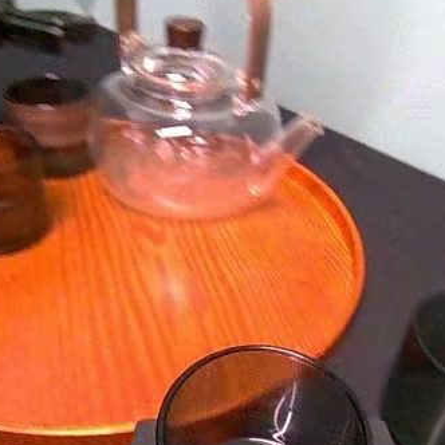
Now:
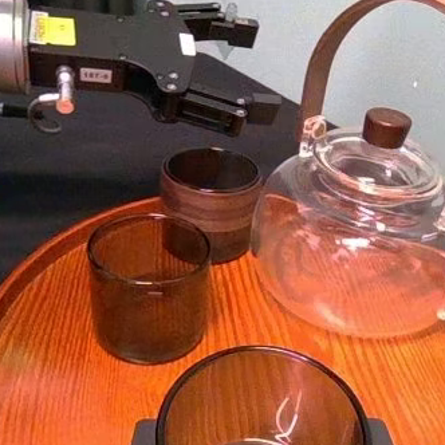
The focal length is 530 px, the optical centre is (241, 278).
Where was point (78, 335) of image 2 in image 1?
out of view
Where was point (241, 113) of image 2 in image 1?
[61, 33]
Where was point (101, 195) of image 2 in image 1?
out of view
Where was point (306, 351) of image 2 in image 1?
[144, 235]
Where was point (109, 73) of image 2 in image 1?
out of view
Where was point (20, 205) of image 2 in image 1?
out of view
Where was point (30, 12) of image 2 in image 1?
out of view
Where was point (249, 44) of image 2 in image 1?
out of view
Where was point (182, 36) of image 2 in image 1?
out of view
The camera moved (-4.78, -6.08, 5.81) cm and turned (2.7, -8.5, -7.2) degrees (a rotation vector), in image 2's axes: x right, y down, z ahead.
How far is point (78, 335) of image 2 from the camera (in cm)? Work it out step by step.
Same point in image 1: out of view, so can't triangulate
Depth ≈ 30.5 cm
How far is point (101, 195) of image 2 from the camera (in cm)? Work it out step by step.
Same point in image 1: out of view, so can't triangulate
Depth ≈ 44.3 cm
